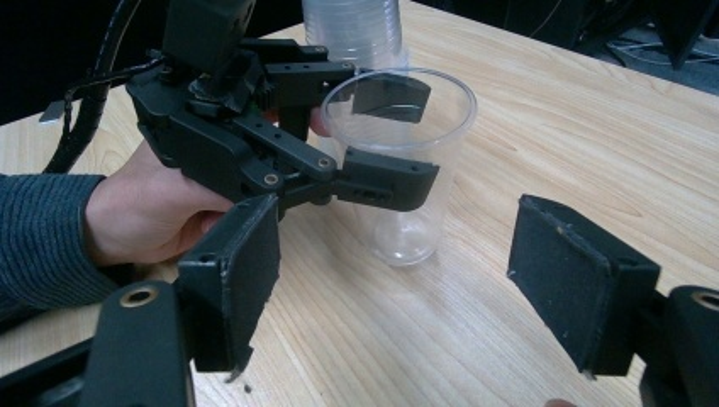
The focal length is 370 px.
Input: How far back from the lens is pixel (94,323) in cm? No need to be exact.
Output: 22
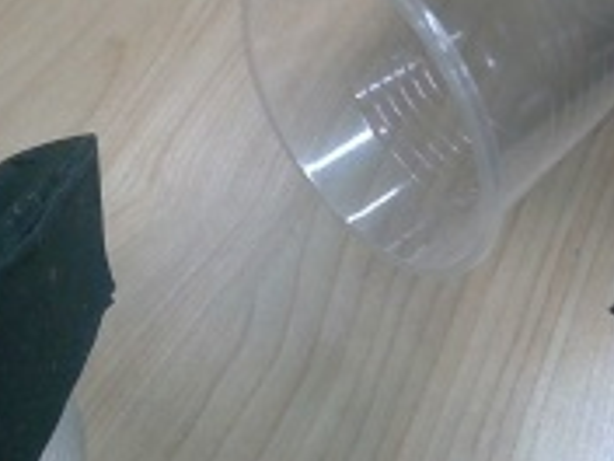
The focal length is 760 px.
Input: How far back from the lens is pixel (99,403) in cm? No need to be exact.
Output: 20
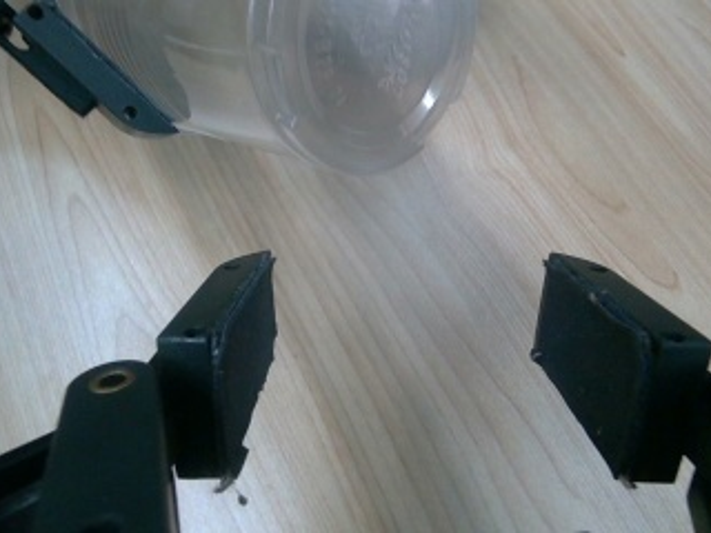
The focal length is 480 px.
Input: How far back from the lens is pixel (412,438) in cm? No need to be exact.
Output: 19
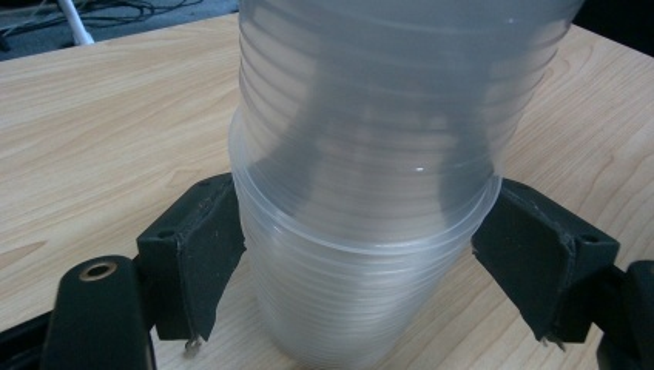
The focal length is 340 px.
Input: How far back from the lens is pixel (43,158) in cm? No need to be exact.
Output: 20
